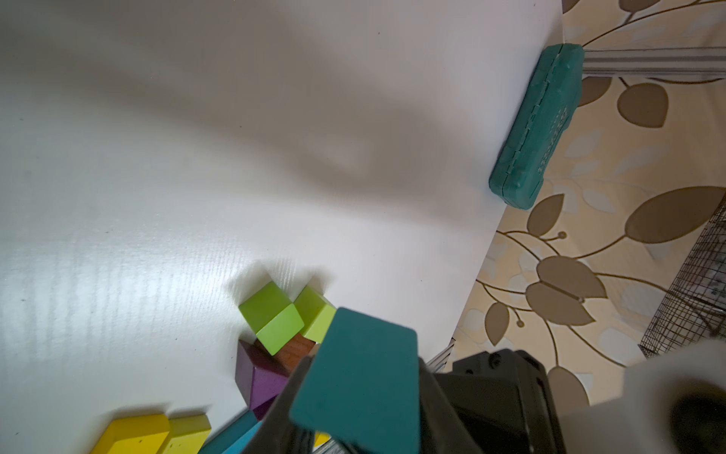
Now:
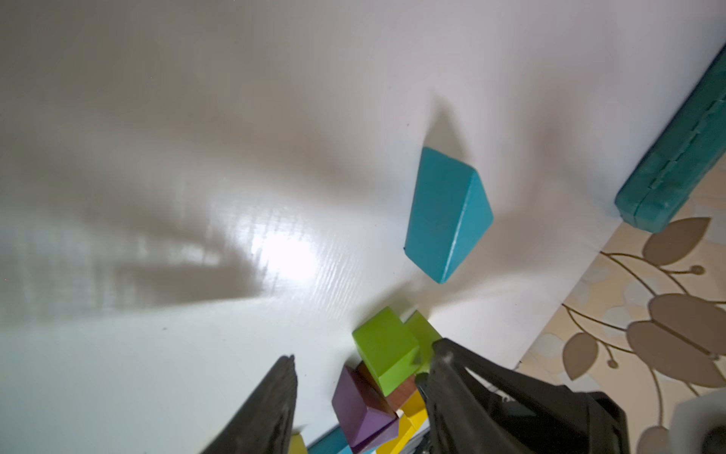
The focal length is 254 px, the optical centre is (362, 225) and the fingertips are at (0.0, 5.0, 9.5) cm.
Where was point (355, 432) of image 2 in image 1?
[251, 396]
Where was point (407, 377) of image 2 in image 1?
[293, 337]
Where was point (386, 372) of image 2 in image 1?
[263, 328]
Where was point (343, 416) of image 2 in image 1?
[243, 387]
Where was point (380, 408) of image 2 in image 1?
[274, 370]
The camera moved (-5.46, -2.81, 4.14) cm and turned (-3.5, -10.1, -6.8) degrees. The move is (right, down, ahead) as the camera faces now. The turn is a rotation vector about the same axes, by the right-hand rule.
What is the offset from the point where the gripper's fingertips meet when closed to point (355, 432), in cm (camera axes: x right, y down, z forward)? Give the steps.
Match in image 1: (251, 396)
Lens distortion: small
With the camera's turn undone = (251, 396) rotated by (3.5, 10.1, 6.8) degrees = (287, 354)
Disparity in y = 354 − 432 = -78 px
Pixels from centre = 354 − 225 = 129 px
Depth = (focal length × move down − pixels from centre × move ahead) ÷ disparity = (254 × (-2.81) − 129 × 4.14) ÷ (-78) = (-713.74 − 534.06) ÷ (-78) = -1247.8 ÷ (-78) = 16.0 cm
Right of the camera ≈ -0.4 cm
Down from the camera ≈ 12.2 cm
From the fingertips = (right, down, depth) − fingertips = (-0.4, 12.2, 16.0) − (0.0, 5.0, 9.5) = (-0.4, 7.2, 6.5) cm
Is that point where the fingertips would close? no
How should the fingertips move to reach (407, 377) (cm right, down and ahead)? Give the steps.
Match in image 1: (293, 337)
Lens distortion: small
With the camera's turn undone = (293, 337) rotated by (3.5, 10.1, 6.8) degrees = (329, 310)
Disparity in x = 329 − 407 = -78 px
Pixels from centre = 329 − 362 = -33 px
Depth = (focal length × move right − pixels from centre × move ahead) ÷ disparity = (254 × (-5.46) − (-33) × 4.14) ÷ (-78) = (-1386.84 − (-136.62)) ÷ (-78) = -1250.22 ÷ (-78) = 16.0 cm
Right of the camera ≈ 2.9 cm
Down from the camera ≈ 8.9 cm
From the fingertips = (right, down, depth) − fingertips = (2.9, 8.9, 16.0) − (0.0, 5.0, 9.5) = (2.9, 3.9, 6.5) cm
Is that point where the fingertips would close? no
